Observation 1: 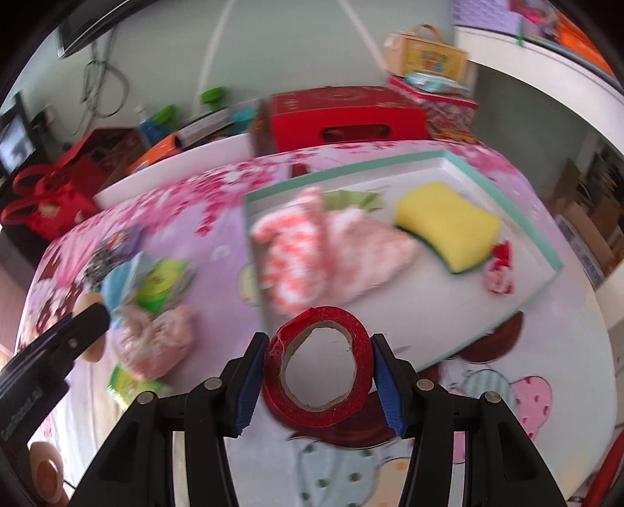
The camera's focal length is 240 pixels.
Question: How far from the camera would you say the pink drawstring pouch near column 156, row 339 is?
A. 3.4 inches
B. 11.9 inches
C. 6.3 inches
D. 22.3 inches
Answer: C

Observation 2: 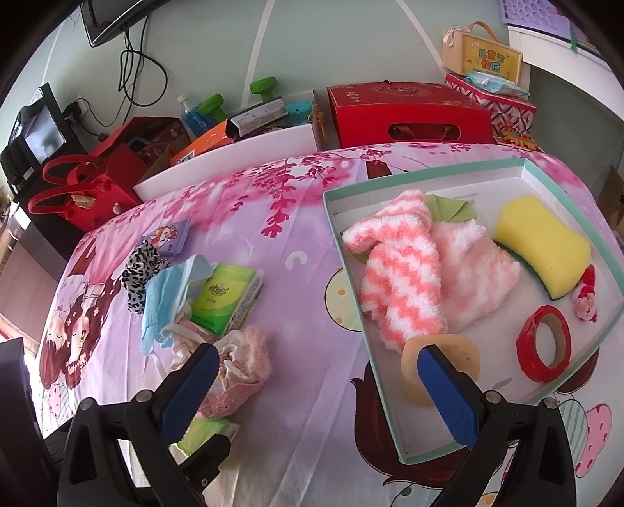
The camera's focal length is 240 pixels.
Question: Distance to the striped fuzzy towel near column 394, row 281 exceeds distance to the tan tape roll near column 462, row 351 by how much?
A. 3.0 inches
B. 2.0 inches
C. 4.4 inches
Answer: B

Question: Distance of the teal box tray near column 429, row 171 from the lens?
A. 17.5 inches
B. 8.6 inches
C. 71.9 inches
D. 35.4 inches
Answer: B

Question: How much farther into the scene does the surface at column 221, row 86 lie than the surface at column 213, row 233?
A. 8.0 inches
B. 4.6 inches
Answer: A

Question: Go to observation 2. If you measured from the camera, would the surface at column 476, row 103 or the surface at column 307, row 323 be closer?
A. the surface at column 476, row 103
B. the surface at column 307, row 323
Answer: B

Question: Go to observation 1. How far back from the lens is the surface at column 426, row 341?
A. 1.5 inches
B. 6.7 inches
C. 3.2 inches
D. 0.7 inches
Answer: B

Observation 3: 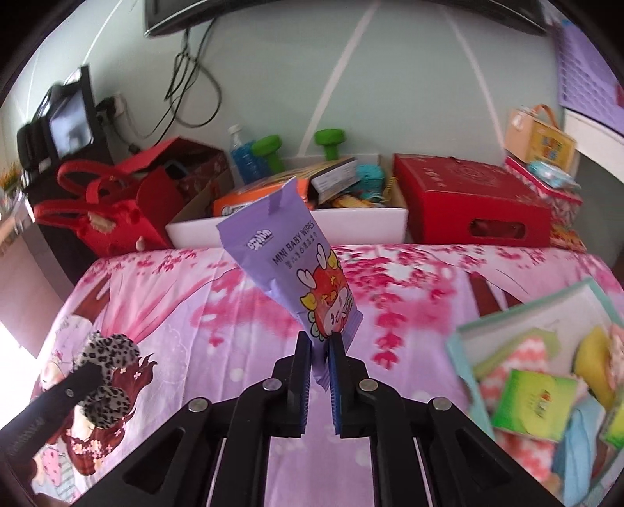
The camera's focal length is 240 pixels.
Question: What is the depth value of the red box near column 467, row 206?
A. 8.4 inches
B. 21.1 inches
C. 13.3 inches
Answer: C

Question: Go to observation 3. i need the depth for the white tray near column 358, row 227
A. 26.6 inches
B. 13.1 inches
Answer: B

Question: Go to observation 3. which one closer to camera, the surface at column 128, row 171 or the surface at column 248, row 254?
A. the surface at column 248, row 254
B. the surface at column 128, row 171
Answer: A

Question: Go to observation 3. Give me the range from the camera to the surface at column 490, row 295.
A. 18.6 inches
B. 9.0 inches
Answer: B

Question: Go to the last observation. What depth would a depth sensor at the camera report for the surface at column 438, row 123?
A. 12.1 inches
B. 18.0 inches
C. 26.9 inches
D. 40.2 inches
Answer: B

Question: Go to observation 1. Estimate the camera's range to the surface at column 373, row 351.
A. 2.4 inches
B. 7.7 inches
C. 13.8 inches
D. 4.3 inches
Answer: D

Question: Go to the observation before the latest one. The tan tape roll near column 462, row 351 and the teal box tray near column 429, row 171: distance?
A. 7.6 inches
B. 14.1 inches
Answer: A

